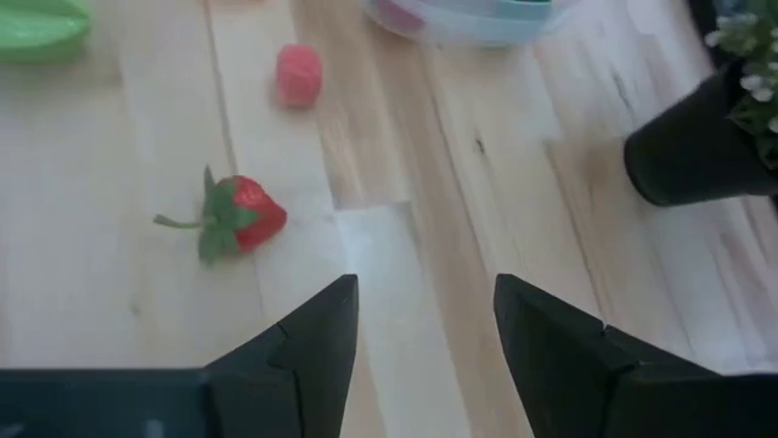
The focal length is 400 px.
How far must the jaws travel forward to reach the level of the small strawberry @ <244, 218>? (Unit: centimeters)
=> Approximately 5.3 centimeters.
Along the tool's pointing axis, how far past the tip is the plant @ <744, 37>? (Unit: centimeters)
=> Approximately 10.6 centimeters.
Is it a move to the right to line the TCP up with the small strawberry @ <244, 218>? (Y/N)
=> N.
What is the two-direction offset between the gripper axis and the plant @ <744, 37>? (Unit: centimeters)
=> 15.3 centimeters right, 7.2 centimeters up.
